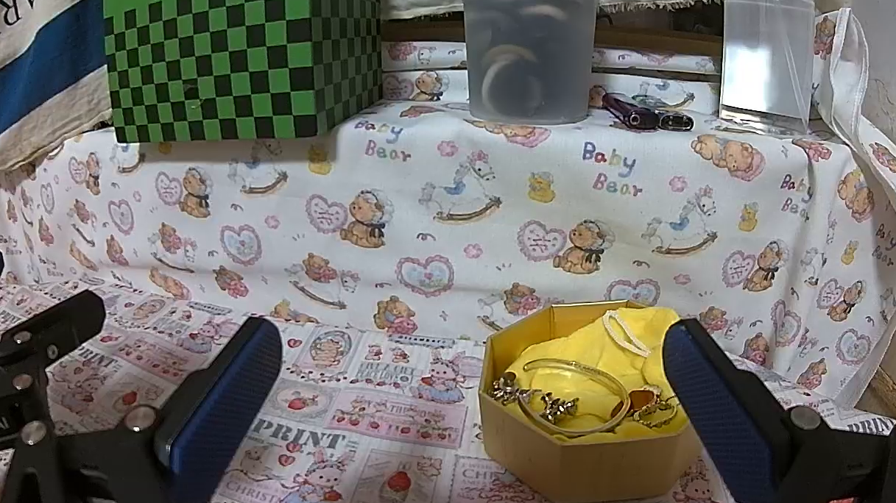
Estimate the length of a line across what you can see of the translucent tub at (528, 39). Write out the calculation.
Real size ≈ 7.7 cm
Edges: (465, 35), (594, 35)
Size in the image = 594 − 465 = 129 px
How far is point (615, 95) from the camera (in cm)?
31.4
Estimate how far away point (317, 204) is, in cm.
26.6
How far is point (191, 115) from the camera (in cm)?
23.5
